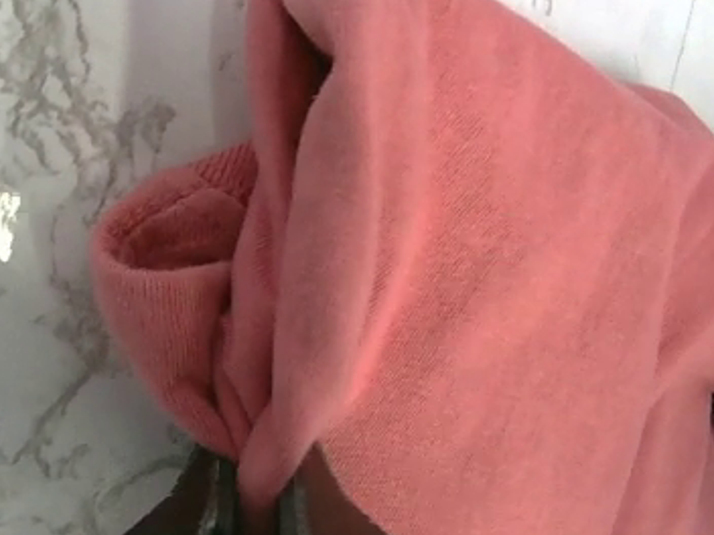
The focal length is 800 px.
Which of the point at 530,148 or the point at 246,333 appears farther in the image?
the point at 530,148

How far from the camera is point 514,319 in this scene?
0.542 feet

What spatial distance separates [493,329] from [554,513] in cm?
5.9

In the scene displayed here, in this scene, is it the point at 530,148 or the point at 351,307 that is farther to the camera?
the point at 530,148

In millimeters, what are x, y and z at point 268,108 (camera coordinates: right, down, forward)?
(-14, -25, 126)

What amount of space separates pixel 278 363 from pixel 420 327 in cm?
3.9

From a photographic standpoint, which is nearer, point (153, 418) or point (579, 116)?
point (153, 418)

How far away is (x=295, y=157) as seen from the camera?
12.6cm

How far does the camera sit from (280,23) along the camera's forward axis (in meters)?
0.126

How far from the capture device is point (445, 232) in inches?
5.85

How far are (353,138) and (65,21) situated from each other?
1.75 inches

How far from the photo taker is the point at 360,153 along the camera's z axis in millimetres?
121

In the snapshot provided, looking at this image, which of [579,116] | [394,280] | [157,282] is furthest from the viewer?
[579,116]

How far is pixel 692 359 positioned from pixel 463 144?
4.50 inches

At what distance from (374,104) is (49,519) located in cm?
8.7

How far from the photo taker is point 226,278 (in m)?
0.125

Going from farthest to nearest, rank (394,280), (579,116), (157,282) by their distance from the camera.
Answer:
1. (579,116)
2. (394,280)
3. (157,282)

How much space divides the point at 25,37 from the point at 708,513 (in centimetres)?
23.9

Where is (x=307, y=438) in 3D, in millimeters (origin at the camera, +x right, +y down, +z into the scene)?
(-8, 26, 120)

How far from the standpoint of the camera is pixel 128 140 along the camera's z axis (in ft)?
0.404

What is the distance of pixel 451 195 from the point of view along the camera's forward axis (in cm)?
14.8

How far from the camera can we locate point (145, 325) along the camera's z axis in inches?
4.69

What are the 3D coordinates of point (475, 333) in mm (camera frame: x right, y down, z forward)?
(23, 13, 159)
